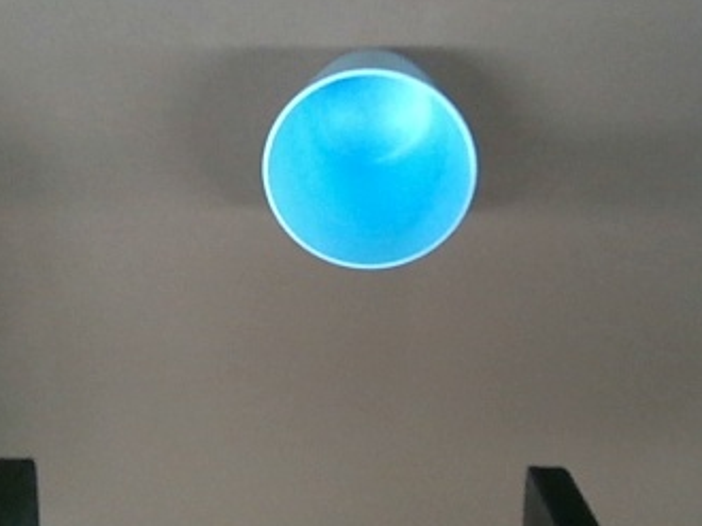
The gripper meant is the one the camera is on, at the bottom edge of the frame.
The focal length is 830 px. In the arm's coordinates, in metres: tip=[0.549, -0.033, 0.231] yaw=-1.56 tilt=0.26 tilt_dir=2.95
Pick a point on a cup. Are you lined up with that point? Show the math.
Cup: at (373, 158)
Where the gripper would land: (335, 173)
Gap right in the picture ≈ 0.017 m
Gap up in the picture ≈ 0.002 m
Picture right, in the arm's axes = (cos(yaw), sin(yaw)) = (cos(-1.56), sin(-1.56)) = (0.011, -1.000)
Picture up, in the arm's axes = (-sin(yaw), cos(yaw)) = (1.000, 0.011)
Move = gap right * picture right + gap up * picture up = 0.017 * (0.011, -1.000) + 0.002 * (1.000, 0.011) = (0.002, -0.017) m
New position = tip + move = (0.549, -0.033) + (0.002, -0.017) = (0.551, -0.050) m
Length of the move = sqrt(0.002^2 + (-0.017)^2) = 0.017 m
Lined up (within 0.02 m)? 0.017 < 0.02, so yes
